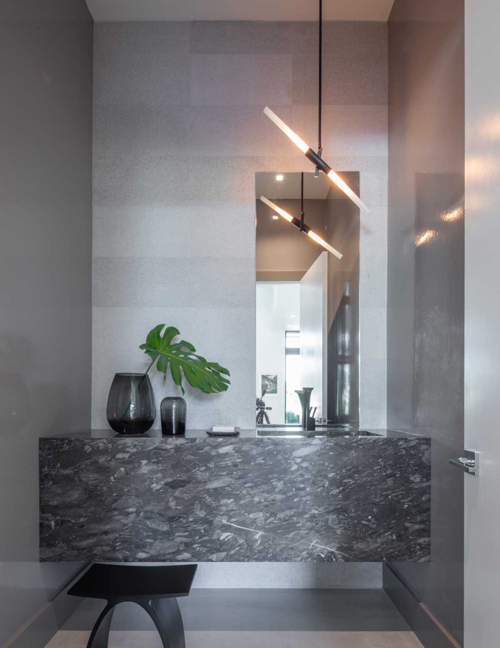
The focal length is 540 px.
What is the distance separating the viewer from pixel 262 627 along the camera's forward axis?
2258 mm

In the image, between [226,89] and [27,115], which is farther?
[226,89]

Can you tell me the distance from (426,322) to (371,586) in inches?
54.6

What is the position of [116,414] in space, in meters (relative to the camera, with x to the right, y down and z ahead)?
(-0.58, 0.39, 2.34)

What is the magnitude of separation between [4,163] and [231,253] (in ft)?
3.85

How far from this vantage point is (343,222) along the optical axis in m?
2.68

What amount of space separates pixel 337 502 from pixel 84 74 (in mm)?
2248

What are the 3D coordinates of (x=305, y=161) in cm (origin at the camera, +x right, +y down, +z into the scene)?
(27, -81, 269)

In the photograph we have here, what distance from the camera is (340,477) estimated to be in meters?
2.17

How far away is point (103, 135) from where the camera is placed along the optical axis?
2.69 m

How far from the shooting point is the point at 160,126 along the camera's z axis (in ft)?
8.83

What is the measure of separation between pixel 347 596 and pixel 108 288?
73.2 inches

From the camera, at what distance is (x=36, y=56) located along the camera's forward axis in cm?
198

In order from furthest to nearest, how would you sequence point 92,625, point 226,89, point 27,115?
point 226,89, point 92,625, point 27,115

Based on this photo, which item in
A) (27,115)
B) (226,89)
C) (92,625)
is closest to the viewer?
(27,115)

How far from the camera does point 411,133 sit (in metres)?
2.32

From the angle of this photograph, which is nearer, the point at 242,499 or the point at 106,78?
the point at 242,499

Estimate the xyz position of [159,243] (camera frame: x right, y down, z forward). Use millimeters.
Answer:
(-446, -399, 2670)

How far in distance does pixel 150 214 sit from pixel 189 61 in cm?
79

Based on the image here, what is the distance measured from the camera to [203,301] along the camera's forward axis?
2654mm

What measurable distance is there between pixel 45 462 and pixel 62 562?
19.9 inches

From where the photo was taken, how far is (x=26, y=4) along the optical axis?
1884 millimetres
